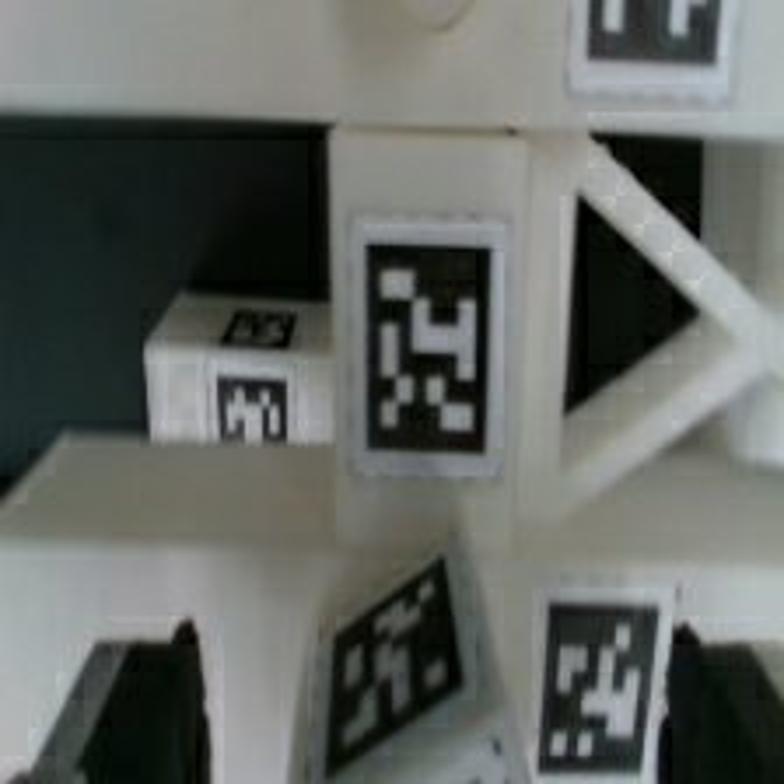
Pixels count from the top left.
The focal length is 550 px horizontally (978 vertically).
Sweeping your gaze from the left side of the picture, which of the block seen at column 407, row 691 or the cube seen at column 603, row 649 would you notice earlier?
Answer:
the block
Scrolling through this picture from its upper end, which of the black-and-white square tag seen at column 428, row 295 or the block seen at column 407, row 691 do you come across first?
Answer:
the black-and-white square tag
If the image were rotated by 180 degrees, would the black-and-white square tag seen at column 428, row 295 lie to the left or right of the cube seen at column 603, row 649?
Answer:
right
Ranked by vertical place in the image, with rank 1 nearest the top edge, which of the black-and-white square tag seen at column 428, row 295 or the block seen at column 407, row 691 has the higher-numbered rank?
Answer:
the block
